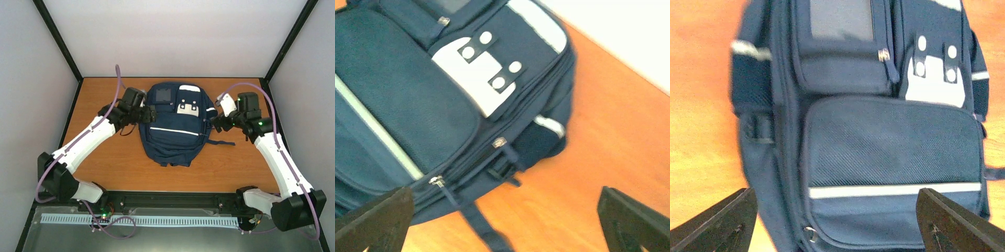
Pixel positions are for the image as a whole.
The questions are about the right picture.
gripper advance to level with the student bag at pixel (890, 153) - 0.121 meters
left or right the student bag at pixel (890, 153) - right
